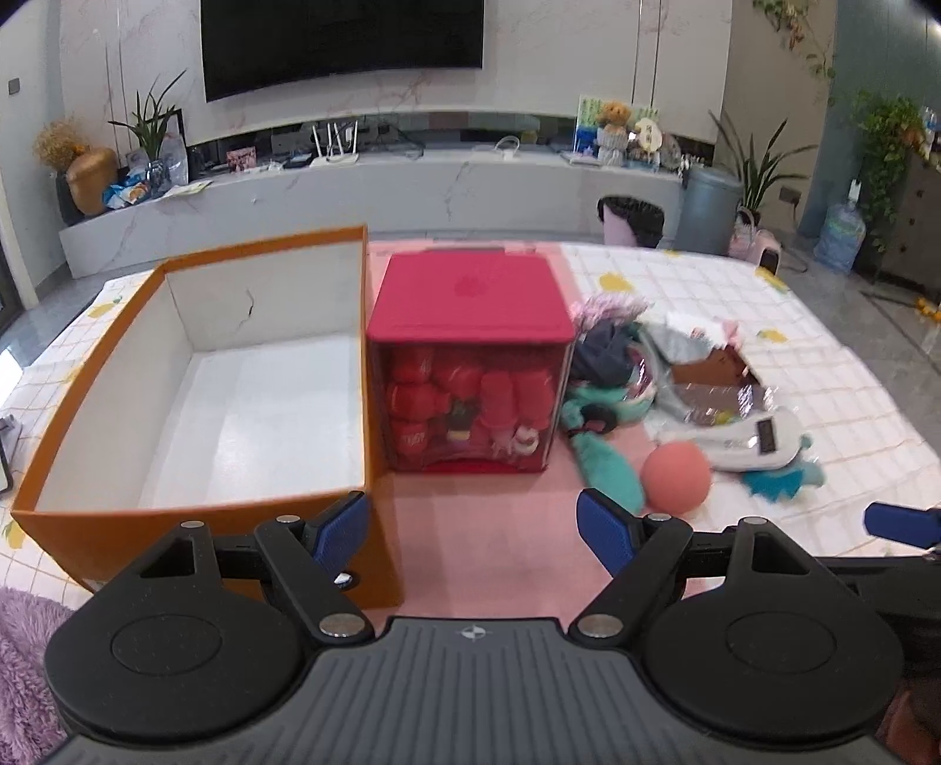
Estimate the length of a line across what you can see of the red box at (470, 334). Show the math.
True size ~ 16.0 cm
Edges: (470, 250), (470, 471)
Size in the image = 471 - 250 = 221 px
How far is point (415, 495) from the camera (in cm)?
29.9
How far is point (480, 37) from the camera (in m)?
1.277
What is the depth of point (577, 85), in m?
1.489
